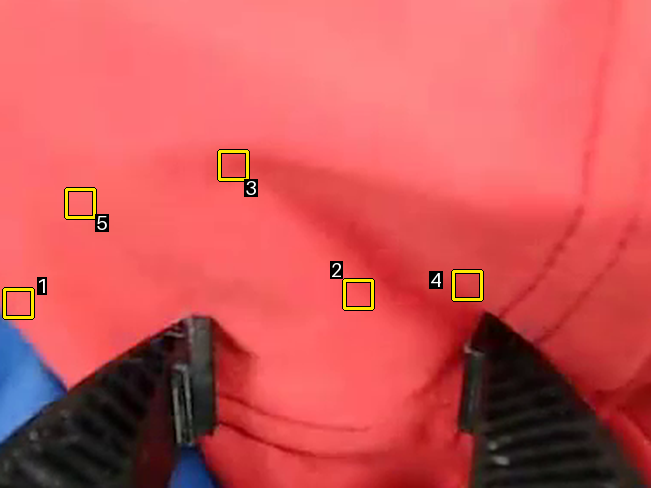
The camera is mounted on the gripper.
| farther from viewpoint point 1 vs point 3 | point 1 |
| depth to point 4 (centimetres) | 12.9 |
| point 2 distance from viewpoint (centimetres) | 13.2 |
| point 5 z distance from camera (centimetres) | 13.8 |
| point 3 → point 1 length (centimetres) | 5.7 |
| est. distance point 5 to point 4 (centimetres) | 6.9 |
